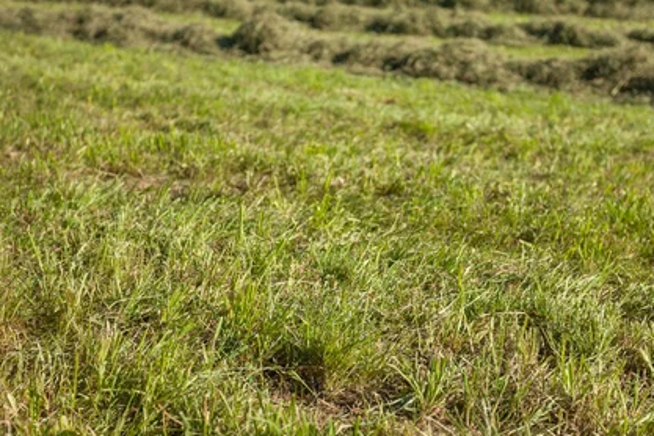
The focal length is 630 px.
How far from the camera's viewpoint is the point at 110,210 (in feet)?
11.6

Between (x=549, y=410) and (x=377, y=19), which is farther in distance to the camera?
(x=377, y=19)

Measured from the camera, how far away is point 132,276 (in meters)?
2.61

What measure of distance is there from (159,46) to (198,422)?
19.1 meters

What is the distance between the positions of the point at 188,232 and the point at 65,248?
0.54 meters

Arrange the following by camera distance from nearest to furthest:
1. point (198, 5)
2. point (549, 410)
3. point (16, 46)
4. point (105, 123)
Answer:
point (549, 410) < point (105, 123) < point (16, 46) < point (198, 5)

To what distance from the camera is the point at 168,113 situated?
21.3ft

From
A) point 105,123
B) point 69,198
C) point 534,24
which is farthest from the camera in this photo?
point 534,24

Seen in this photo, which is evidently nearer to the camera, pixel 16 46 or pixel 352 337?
pixel 352 337

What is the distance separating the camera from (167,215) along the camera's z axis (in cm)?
333

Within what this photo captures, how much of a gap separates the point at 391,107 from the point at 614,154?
3555 mm

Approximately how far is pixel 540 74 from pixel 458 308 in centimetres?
1453

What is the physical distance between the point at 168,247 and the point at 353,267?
0.87 metres

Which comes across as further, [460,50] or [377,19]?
[377,19]

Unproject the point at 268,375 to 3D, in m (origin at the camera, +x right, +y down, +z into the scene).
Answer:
(-0.20, 0.54, 2.12)

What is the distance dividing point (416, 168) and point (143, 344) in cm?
316

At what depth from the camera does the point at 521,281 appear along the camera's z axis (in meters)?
2.84

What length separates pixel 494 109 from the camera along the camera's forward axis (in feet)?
31.8

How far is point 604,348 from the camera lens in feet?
7.19

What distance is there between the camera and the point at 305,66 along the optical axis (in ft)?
54.9

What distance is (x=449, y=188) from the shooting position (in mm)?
4180

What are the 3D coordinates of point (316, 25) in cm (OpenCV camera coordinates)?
(-39, -750, 2508)

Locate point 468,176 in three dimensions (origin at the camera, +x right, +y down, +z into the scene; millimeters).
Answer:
(1041, -305, 4569)
